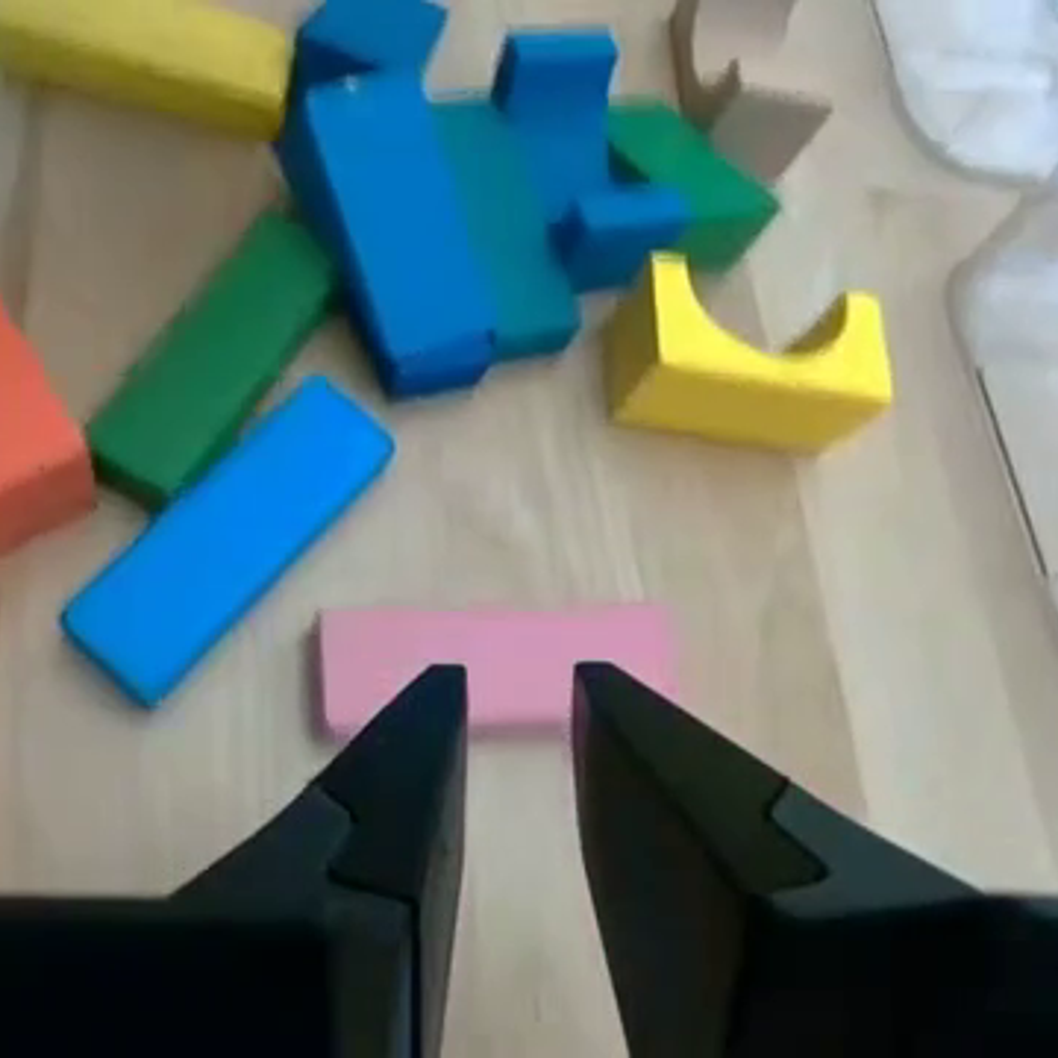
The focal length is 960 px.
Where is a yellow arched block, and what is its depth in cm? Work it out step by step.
Pixel: (697, 383)
Opposite edges: (607, 332), (891, 379)
Size in the image = √((891 − 607)² + (379 − 332)²) = 288 px
Physical size ≈ 6.8 cm
Depth = focal length × physical size / size in the image = 960 × 6.8 / 288 = 22.7 cm
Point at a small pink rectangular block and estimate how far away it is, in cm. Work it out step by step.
Pixel: (521, 648)
Opposite edges: (496, 610), (500, 730)
Size in the image = √((500 − 496)² + (730 − 610)²) = 120 px
Physical size ≈ 2.5 cm
Depth = focal length × physical size / size in the image = 960 × 2.5 / 120 = 20.0 cm
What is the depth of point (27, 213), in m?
0.224
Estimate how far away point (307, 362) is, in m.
0.226
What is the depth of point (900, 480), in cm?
25.4
